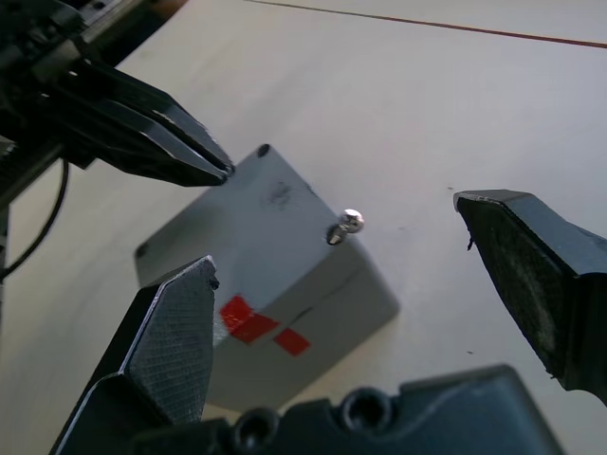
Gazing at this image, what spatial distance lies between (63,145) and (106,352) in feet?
0.375

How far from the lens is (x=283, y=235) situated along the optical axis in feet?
0.412

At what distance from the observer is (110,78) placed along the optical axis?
139 millimetres

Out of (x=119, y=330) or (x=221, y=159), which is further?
(x=221, y=159)

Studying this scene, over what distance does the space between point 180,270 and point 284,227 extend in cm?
4.2

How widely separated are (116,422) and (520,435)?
59 mm

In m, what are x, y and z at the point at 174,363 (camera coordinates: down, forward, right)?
(0.028, 0.074, -0.026)

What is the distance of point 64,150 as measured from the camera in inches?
5.83

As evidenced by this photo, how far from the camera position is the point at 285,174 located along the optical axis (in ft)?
0.461

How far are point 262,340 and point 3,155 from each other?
119mm

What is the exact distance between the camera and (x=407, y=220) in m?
0.183

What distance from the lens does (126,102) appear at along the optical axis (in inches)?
5.41

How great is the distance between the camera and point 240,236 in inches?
5.27

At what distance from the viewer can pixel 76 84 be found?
138mm

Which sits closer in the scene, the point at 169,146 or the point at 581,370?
the point at 581,370

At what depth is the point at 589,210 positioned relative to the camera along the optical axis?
14.9 centimetres

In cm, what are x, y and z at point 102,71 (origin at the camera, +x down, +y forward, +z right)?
(-5.8, 13.9, -7.6)

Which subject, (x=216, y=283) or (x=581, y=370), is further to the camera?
(x=216, y=283)

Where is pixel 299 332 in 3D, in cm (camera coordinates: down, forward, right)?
(3.8, 13.0, -0.1)
